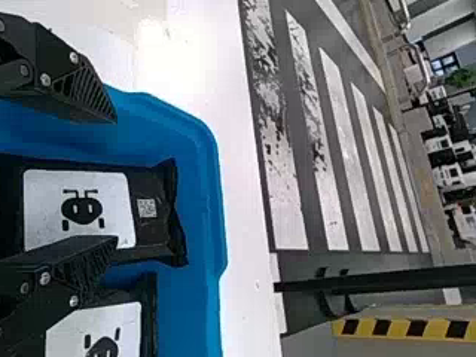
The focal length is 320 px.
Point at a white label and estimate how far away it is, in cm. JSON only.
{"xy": [78, 201], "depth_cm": 19.8}
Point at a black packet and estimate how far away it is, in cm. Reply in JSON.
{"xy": [48, 200], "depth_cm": 18.5}
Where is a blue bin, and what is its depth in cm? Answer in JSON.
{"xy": [156, 134], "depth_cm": 25.2}
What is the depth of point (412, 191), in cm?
559.6
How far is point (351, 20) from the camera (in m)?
5.46
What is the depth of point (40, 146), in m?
0.23
